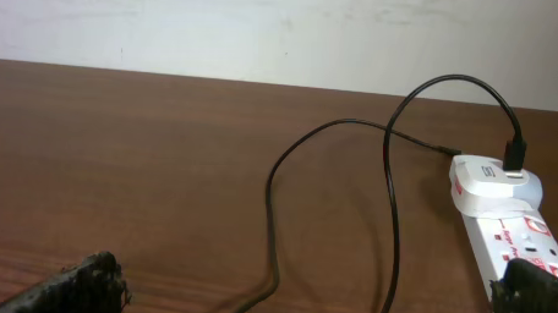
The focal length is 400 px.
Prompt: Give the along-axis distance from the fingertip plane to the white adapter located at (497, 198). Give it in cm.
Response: approximately 20.9cm

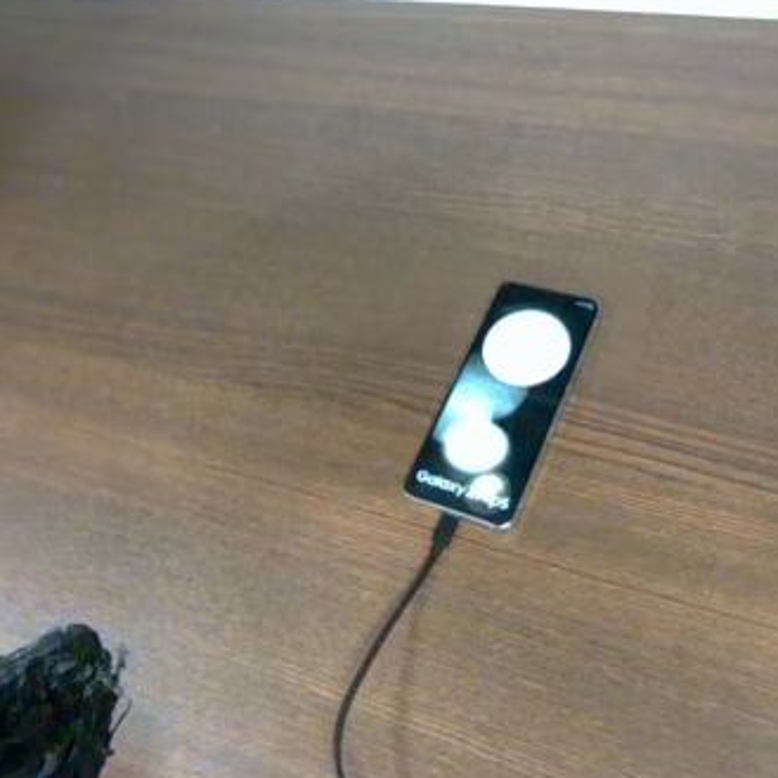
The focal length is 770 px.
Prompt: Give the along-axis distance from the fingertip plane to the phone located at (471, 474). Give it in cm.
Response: approximately 32.5cm

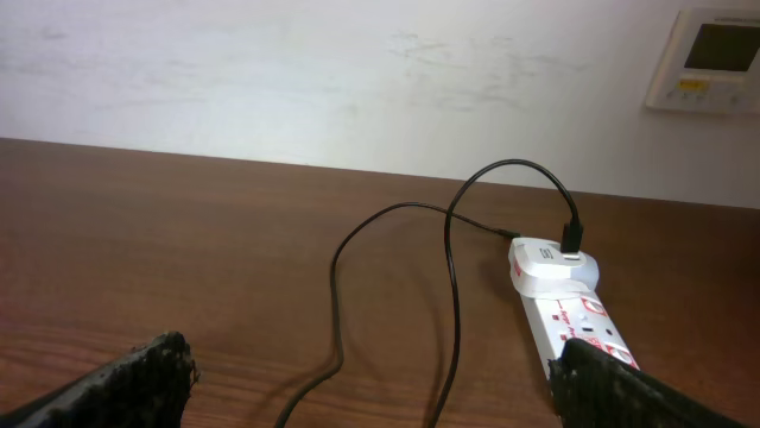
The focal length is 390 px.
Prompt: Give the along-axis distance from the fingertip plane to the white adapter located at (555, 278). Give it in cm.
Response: approximately 20.9cm

